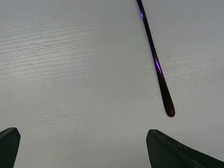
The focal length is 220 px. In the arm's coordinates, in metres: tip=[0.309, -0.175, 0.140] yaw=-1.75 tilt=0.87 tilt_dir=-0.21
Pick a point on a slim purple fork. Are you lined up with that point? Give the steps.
Slim purple fork: at (149, 42)
Where the gripper would land if it went straight down: (83, 121)
Gap right in the image ≈ 0.079 m
Gap up in the image ≈ 0.095 m
Image right, in the arm's axes = (cos(yaw), sin(yaw)) = (cos(-1.75), sin(-1.75)) = (-0.178, -0.984)
Image up, in the arm's axes = (-sin(yaw), cos(yaw)) = (0.984, -0.178)
Move = gap right · image right + gap up · image up = 0.079 · (-0.178, -0.984) + 0.095 · (0.984, -0.178) = (0.079, -0.095) m
Goal = tip + move = (0.309, -0.175) + (0.079, -0.095) = (0.388, -0.270) m
Distance to move = √(0.079² + (-0.095)²) = 0.124 m
Lined up (within 0.02 m)? 0.124 ≥ 0.02, so no
